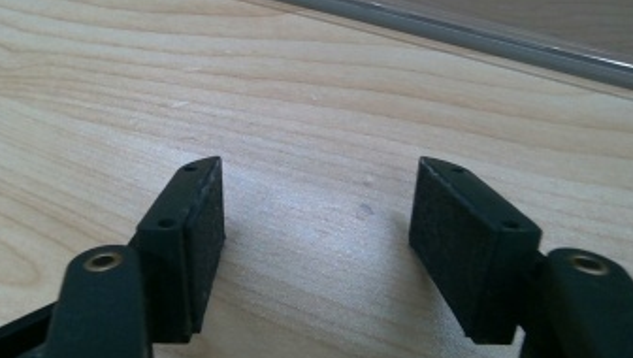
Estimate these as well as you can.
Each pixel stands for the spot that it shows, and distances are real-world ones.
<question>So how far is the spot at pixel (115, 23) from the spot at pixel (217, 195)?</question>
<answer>10.0 cm.</answer>
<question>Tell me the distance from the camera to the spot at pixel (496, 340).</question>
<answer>7.3 cm.</answer>
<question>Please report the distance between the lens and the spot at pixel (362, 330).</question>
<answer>9.8 cm.</answer>
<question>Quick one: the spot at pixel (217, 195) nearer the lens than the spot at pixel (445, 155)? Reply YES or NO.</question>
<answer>YES.</answer>
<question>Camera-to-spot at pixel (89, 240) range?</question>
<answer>10.4 cm.</answer>
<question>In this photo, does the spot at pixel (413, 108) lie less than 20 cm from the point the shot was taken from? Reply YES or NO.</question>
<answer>YES.</answer>
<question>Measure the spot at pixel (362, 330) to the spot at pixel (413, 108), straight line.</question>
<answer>7.0 cm.</answer>
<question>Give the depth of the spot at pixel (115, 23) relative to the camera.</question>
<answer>14.5 cm.</answer>
